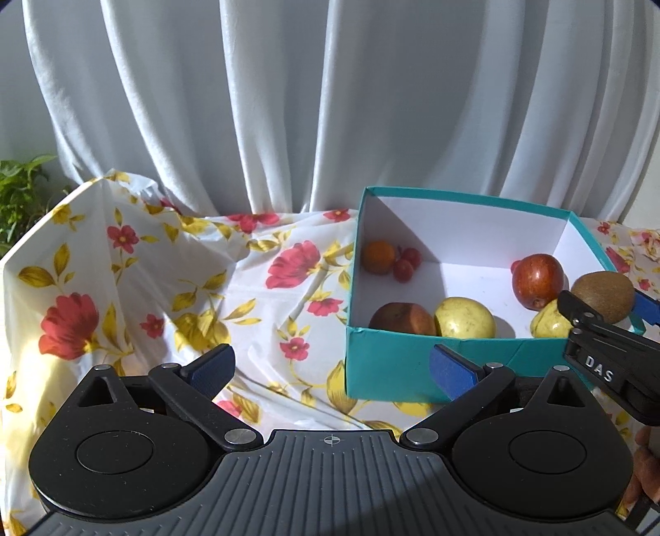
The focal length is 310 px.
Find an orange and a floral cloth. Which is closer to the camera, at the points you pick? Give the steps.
Orange: at (378, 257), depth ~ 37.6 cm
Floral cloth: at (165, 289), depth ~ 33.6 cm
Compare the depths: 33.6 < 37.6
Closer to the camera: floral cloth
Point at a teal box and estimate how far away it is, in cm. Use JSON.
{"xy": [413, 363], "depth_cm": 21.3}
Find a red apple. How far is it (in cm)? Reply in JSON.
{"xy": [537, 280], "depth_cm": 29.7}
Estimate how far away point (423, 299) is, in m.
0.358
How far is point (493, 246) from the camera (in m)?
0.370
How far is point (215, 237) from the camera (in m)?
0.387
